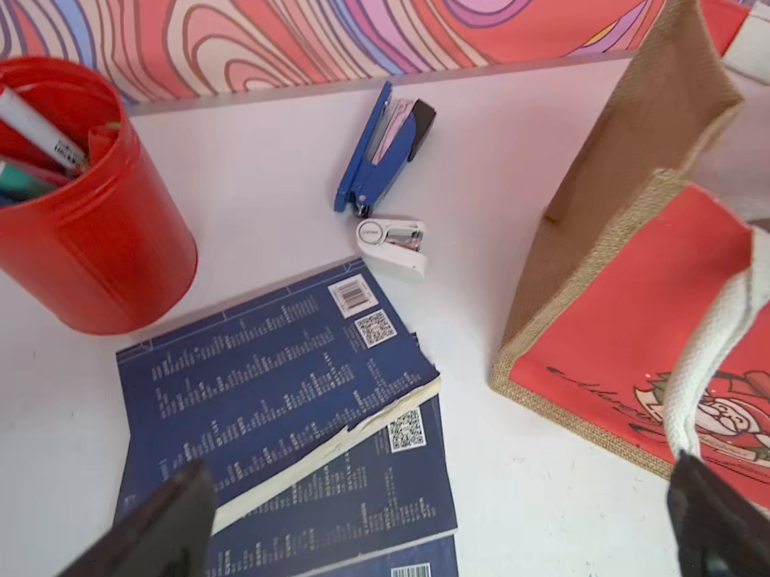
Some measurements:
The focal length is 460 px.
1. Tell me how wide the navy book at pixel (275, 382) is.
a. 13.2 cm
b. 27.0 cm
a
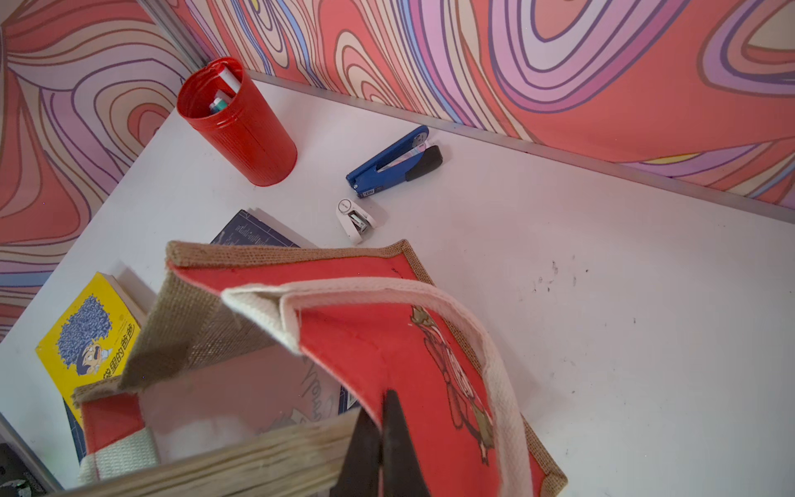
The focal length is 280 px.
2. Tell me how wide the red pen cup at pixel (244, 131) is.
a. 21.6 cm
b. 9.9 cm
b
